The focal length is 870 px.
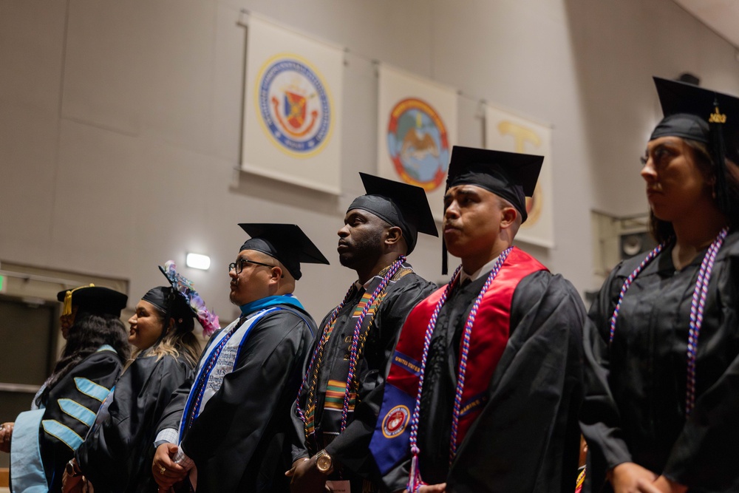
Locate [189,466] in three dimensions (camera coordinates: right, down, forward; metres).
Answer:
(-0.81, 0.99, 3.89)

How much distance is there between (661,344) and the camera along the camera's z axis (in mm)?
2193

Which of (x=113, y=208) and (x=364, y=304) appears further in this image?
(x=113, y=208)

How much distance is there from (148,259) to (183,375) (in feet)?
10.5

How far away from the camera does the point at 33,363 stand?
23.5 ft

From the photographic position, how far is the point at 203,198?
327 inches

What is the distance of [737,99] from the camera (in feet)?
7.53

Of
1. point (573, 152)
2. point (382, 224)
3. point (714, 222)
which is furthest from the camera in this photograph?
point (573, 152)

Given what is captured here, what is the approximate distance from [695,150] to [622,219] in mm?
10435

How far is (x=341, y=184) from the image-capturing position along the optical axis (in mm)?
9414

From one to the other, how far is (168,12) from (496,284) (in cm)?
660

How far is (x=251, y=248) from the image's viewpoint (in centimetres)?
448

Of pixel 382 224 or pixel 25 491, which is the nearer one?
pixel 382 224

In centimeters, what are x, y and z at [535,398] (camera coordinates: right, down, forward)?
(48, 44, 248)

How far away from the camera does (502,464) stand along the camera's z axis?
242 cm

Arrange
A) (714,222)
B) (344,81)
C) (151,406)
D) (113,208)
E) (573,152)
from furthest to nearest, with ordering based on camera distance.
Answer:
(573,152) → (344,81) → (113,208) → (151,406) → (714,222)

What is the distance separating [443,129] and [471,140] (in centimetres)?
50

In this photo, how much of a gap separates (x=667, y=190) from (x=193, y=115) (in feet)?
21.8

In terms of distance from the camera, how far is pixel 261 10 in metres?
9.19

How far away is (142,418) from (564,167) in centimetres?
847

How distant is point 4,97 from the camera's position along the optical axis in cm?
727

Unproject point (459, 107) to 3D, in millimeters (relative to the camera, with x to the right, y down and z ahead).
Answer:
(1129, -1747, 10891)

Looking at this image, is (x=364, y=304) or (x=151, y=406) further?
(x=151, y=406)
